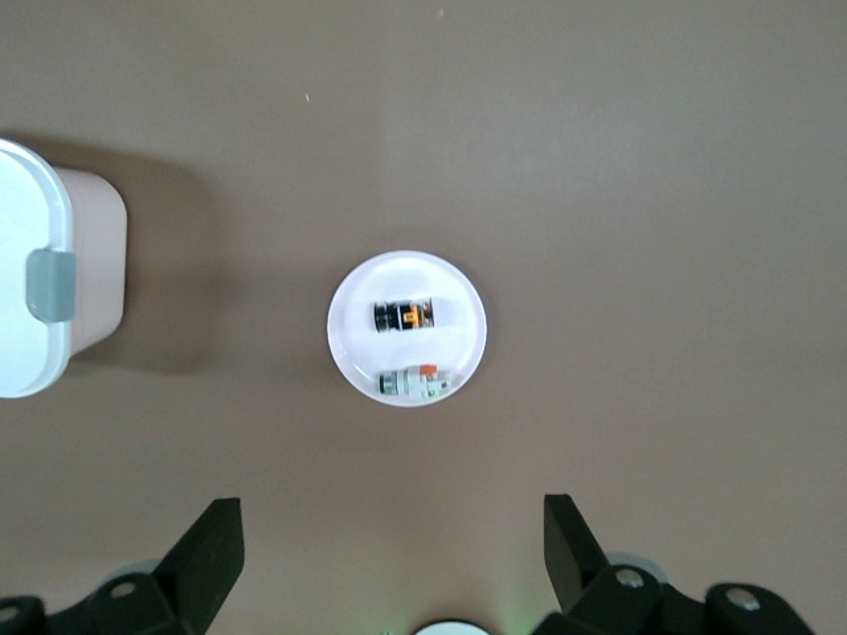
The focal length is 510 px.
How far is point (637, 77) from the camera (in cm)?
54.2
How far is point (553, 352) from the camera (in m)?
0.611
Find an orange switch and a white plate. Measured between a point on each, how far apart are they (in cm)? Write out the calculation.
Orange switch: at (408, 316), depth ≈ 57.2 cm
White plate: at (346, 345), depth ≈ 60.8 cm
Difference across the image ≈ 8.2 cm
Depth difference = 60.8 - 57.2 = 3.6 cm
Straight-line distance = √(difference across the image² + depth difference²) = √(8.2² + 3.6²) = 9.0 cm
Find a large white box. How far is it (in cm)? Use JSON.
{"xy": [25, 359], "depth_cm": 46.5}
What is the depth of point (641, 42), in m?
0.534
